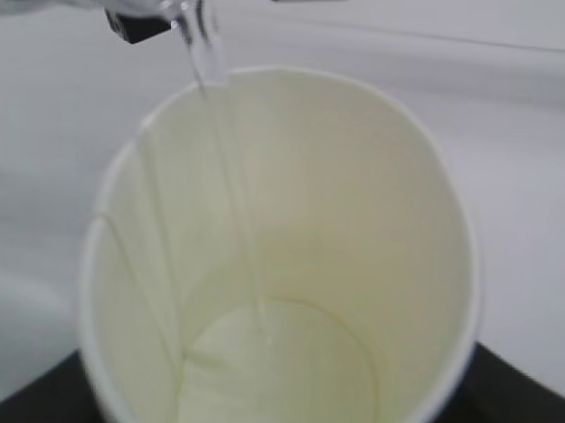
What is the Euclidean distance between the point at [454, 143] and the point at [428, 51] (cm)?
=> approximately 10.3 centimetres
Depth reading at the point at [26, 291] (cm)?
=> approximately 21.3 centimetres
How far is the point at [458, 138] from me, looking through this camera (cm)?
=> approximately 28.0 centimetres
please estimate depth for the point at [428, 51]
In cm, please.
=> approximately 34.9 centimetres
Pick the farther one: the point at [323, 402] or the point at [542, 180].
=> the point at [542, 180]
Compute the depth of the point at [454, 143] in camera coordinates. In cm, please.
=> approximately 27.7 centimetres
